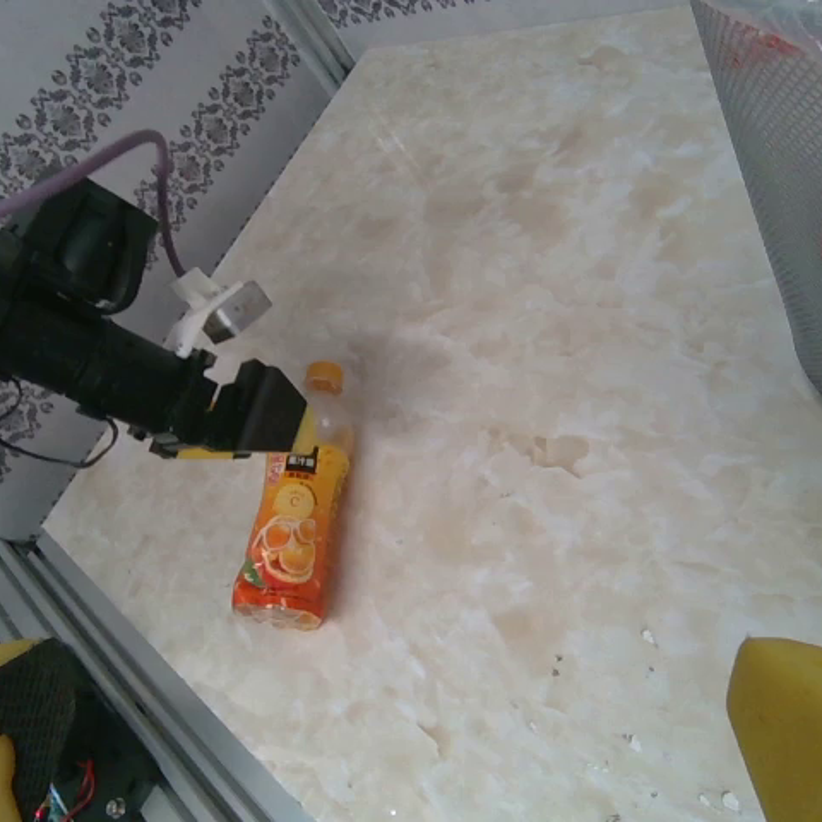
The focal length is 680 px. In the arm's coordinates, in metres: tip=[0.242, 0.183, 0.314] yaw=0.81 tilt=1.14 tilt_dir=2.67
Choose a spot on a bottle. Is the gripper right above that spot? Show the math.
Bottle: at (293, 523)
Going straight down, the gripper lands at: (737, 813)
Error right in the picture ~ -0.230 m
Error up in the picture ~ 0.181 m
Picture right, in the arm's axes = (cos(yaw), sin(yaw)) = (cos(0.81), sin(0.81)) = (0.689, 0.724)
Picture up, in the arm's axes = (-sin(yaw), cos(yaw)) = (-0.724, 0.689)
Move = error right * picture right + error up * picture up = -0.230 * (0.689, 0.724) + 0.181 * (-0.724, 0.689) = (-0.290, -0.042) m
Target = tip + move = (0.242, 0.183) + (-0.290, -0.042) = (-0.048, 0.141) m
Length of the move = sqrt((-0.290)**2 + (-0.042)**2) = 0.293 m
Lined up (within 0.02 m)? 0.293 >= 0.02, so no
